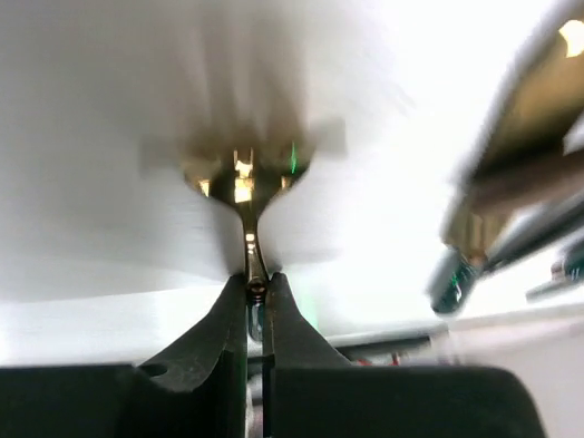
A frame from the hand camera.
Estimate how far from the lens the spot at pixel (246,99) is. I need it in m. About 0.069 m
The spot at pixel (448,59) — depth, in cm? About 6.8 cm
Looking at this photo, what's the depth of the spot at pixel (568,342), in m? About 0.494 m
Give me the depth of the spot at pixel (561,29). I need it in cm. About 6.6 cm
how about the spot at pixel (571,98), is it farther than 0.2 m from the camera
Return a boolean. False
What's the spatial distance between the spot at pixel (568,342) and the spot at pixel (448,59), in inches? About 21.1 in
